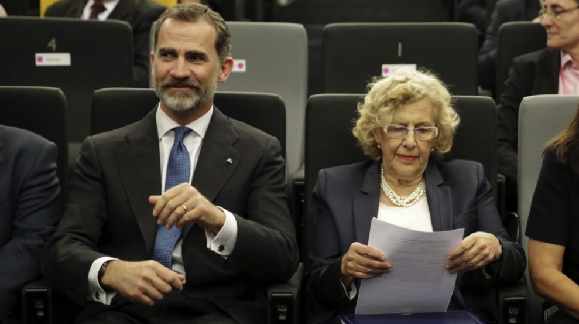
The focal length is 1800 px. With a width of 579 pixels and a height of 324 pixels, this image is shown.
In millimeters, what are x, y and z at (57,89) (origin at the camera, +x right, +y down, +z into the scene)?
(-774, -240, 6002)

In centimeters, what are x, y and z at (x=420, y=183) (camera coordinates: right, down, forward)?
(41, 7, 567)

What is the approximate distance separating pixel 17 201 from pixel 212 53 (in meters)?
0.77

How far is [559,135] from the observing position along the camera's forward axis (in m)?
5.25

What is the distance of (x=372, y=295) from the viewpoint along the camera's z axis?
16.8ft

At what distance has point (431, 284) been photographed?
508cm

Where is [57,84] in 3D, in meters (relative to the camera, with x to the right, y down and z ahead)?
(-1.03, -0.34, 7.98)

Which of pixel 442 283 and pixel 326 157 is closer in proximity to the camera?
pixel 442 283

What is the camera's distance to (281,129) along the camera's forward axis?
6.05 metres

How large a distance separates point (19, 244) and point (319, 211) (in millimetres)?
946

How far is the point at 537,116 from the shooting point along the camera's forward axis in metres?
6.05

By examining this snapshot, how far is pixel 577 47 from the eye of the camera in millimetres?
8022

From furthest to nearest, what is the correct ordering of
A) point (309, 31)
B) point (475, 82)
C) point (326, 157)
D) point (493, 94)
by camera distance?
point (309, 31) > point (493, 94) > point (475, 82) > point (326, 157)

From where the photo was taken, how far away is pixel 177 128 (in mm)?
5583

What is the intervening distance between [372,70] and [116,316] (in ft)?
10.4

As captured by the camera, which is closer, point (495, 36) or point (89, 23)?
point (89, 23)

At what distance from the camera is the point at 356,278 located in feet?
16.9

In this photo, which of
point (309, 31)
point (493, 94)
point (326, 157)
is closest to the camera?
point (326, 157)

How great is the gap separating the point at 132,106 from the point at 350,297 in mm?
1204

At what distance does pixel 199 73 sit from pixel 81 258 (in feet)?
2.76

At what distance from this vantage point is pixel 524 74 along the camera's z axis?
26.0ft

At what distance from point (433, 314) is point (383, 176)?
0.68m

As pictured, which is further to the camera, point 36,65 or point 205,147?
point 36,65
